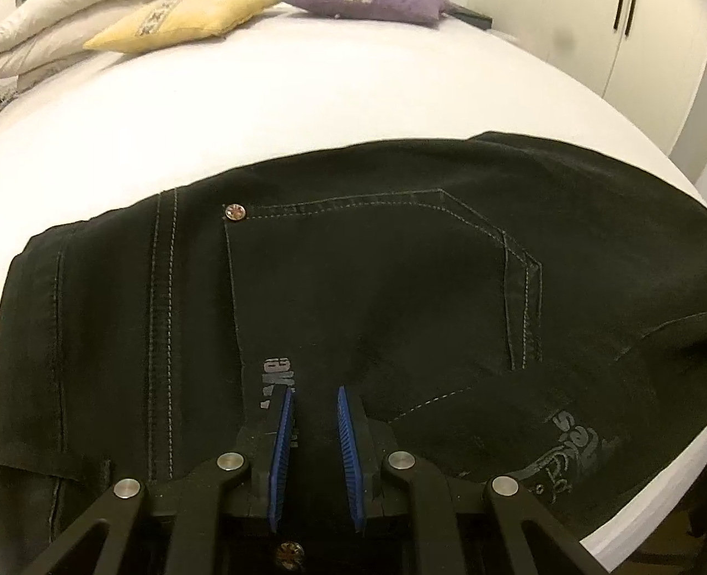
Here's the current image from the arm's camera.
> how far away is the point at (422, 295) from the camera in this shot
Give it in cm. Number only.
15.6
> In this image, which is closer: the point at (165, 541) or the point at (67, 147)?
point at (165, 541)
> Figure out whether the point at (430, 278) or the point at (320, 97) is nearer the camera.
point at (430, 278)
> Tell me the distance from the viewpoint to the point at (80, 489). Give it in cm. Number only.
8.8
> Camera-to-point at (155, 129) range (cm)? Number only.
29.1
